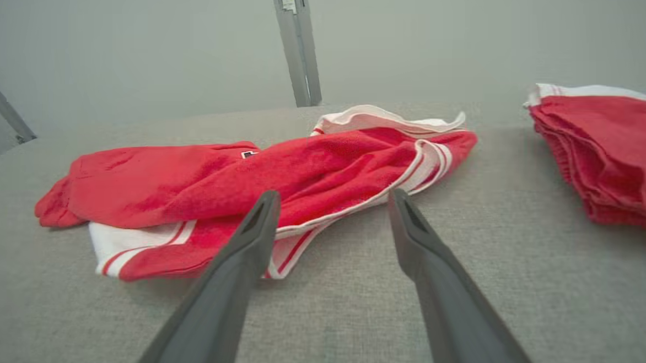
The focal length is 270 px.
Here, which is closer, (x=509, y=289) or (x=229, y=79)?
(x=509, y=289)

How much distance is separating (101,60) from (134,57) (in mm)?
99

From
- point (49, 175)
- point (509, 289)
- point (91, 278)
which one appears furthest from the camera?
point (49, 175)

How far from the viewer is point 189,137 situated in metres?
0.349

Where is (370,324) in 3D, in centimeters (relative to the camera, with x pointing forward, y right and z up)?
(15.3, 2.7, -8.0)

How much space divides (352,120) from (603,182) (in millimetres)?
170

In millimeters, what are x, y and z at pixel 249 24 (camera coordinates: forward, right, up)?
(578, -159, 340)

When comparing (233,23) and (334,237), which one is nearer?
(334,237)

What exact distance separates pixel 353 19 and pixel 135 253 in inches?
22.44

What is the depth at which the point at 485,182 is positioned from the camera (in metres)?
0.223

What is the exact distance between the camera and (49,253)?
21.8 centimetres

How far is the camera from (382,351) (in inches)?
5.66

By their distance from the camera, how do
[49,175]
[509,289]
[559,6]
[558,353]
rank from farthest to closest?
[559,6] > [49,175] > [509,289] > [558,353]

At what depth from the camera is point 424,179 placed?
20.7 cm

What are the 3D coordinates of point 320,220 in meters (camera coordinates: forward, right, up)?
(0.179, -0.002, -0.025)

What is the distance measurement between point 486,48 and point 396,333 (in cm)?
61.9

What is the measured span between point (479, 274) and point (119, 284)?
24.1 centimetres

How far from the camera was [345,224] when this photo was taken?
0.669ft

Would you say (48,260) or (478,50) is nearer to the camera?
(48,260)

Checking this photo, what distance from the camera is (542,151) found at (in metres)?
0.249

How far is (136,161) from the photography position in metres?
0.265

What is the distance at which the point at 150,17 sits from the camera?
1.931 feet

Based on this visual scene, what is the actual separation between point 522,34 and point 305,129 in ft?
1.711
